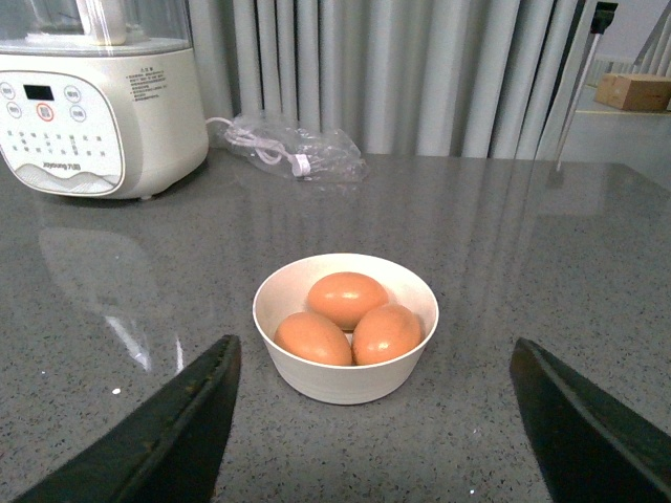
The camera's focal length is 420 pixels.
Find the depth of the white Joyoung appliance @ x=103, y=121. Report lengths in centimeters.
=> 43.1 cm
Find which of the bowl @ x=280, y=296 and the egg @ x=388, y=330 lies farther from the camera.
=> the bowl
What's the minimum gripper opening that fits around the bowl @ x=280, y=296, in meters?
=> 0.110 m
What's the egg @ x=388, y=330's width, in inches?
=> 1.7 in
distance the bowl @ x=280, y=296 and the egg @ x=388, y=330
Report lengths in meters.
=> 0.085 m
